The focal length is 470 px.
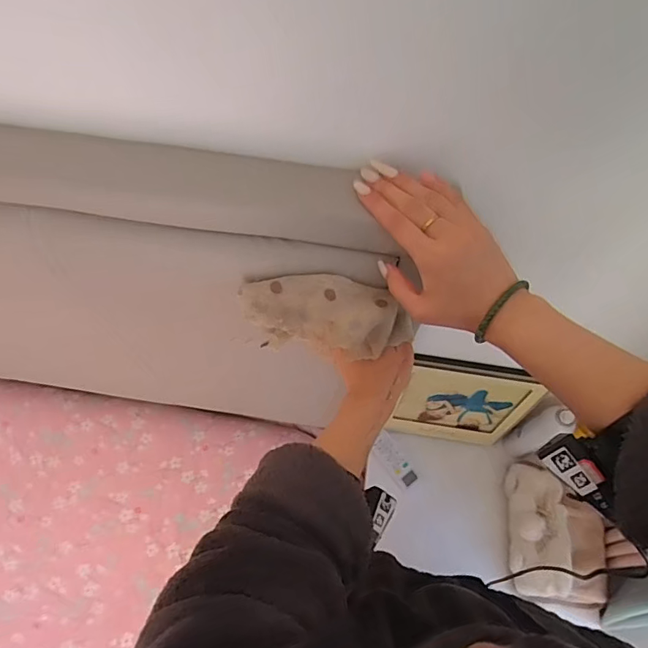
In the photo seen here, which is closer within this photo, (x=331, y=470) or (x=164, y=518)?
(x=331, y=470)

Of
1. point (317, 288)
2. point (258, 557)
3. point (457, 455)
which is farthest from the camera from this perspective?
point (457, 455)

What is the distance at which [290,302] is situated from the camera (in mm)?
466

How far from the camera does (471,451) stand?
38.57 inches

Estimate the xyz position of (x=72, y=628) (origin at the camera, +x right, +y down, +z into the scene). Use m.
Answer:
(-0.445, 0.539, 0.831)

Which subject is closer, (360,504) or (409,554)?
(360,504)

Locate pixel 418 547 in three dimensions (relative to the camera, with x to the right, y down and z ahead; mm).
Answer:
(184, 437, 917)

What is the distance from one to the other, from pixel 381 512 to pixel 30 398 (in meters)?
0.891

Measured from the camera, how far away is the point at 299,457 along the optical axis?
15.69 inches

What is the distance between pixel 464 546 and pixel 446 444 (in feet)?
0.638

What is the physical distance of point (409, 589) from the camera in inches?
18.93

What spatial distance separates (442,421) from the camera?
36.47 inches

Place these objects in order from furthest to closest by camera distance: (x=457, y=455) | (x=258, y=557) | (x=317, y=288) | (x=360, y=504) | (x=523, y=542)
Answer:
1. (x=457, y=455)
2. (x=523, y=542)
3. (x=317, y=288)
4. (x=360, y=504)
5. (x=258, y=557)

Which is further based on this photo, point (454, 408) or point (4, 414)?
point (4, 414)

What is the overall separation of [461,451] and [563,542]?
237 millimetres

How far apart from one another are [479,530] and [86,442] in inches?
32.43

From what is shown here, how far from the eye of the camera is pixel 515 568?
0.856 metres

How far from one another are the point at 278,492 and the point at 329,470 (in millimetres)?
47

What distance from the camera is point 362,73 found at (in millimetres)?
762

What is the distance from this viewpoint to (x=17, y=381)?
1015mm

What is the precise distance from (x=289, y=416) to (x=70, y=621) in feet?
1.766

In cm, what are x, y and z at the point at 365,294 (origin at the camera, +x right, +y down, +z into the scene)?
(4.1, -2.9, 46.1)

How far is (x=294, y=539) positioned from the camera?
0.348 metres
